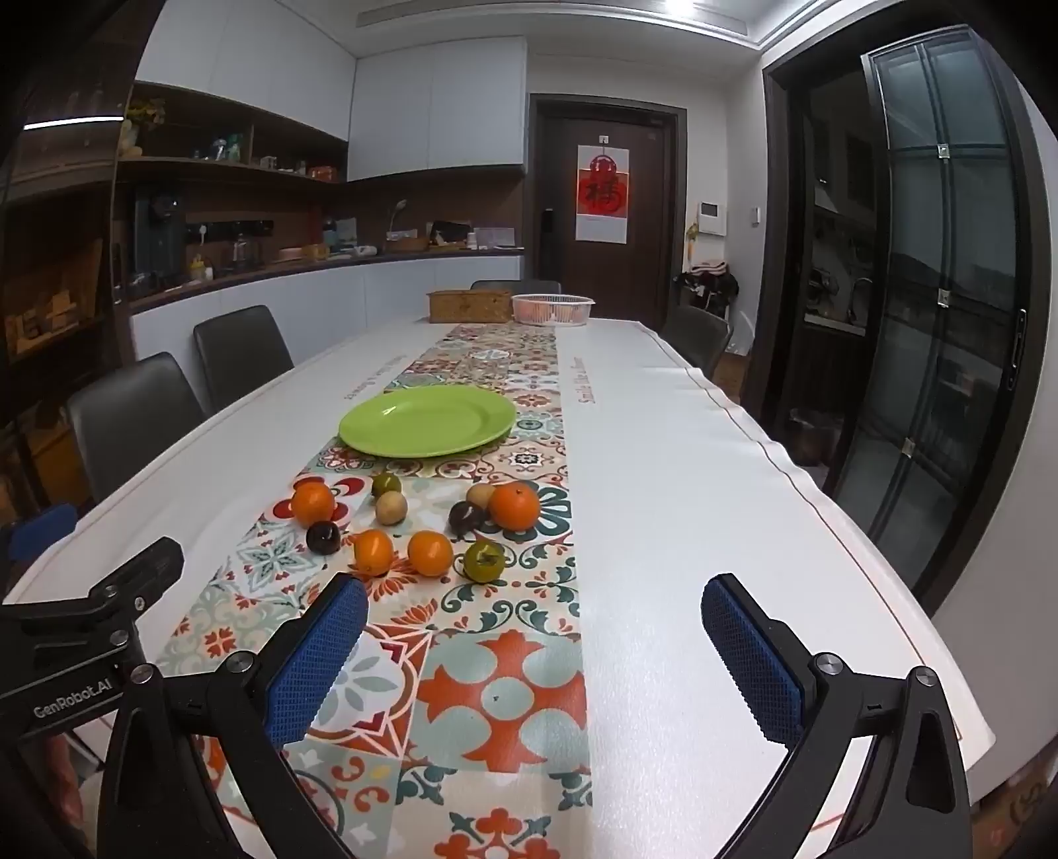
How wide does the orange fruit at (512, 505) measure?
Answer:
0.040 m
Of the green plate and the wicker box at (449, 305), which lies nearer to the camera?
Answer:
the green plate
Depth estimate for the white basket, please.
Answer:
1.182 m
